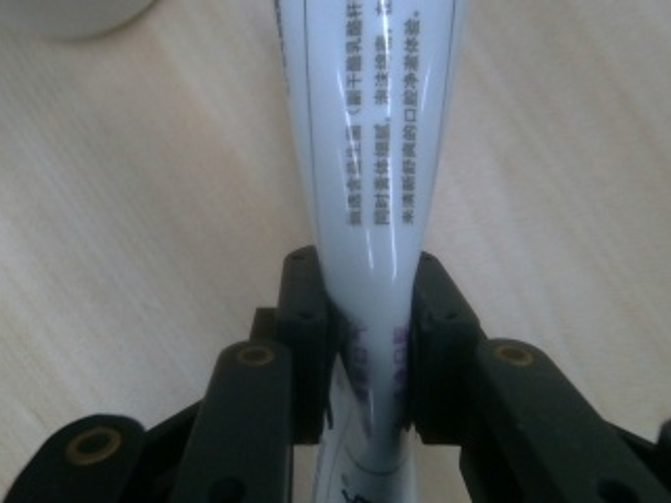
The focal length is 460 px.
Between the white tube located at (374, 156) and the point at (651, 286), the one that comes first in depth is the white tube located at (374, 156).
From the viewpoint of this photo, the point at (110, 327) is 13cm away.
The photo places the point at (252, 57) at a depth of 13cm.
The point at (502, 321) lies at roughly 14cm from the camera.
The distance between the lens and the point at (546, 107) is 14cm.
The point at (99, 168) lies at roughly 13cm from the camera.
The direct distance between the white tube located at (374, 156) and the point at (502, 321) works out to 9cm.
